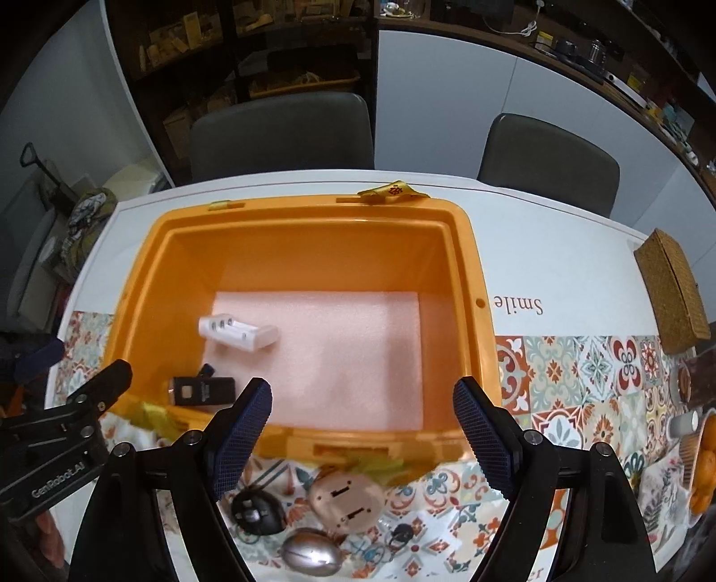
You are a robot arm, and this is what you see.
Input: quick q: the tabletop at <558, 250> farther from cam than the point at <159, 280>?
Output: yes
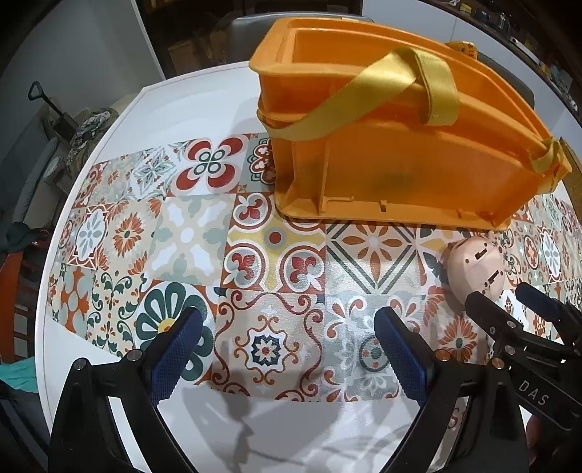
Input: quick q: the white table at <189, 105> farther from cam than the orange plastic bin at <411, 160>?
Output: yes
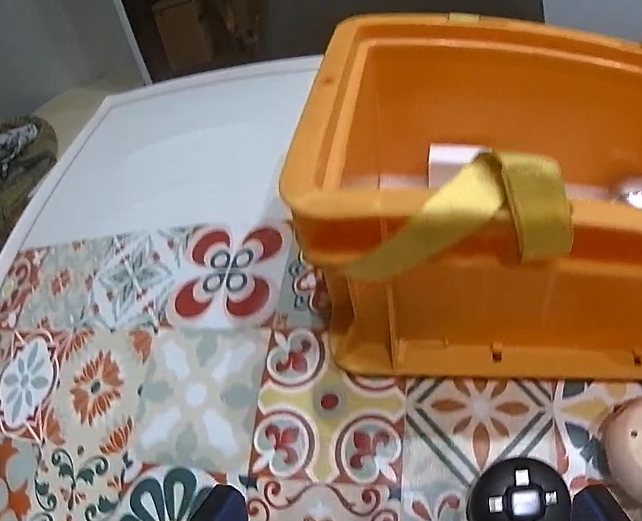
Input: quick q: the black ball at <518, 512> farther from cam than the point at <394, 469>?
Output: no
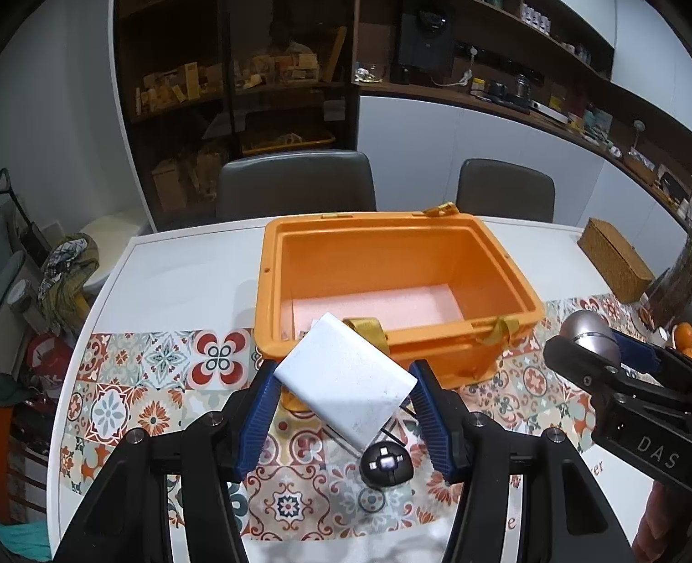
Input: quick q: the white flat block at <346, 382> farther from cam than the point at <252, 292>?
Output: no
